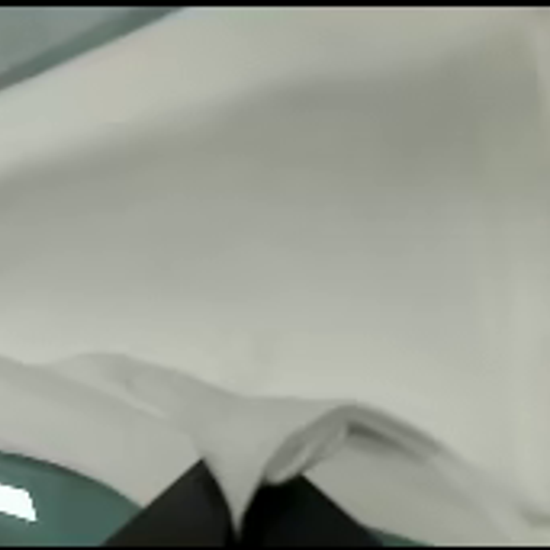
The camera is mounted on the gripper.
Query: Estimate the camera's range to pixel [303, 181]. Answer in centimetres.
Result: 23.9 centimetres
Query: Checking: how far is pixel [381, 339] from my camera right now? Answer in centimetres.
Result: 23.4 centimetres
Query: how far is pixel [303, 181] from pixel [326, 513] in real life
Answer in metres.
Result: 0.123 metres
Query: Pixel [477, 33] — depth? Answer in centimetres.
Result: 19.6 centimetres
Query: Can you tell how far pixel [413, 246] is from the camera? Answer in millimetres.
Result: 225 millimetres
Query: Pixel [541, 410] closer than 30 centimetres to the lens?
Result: yes
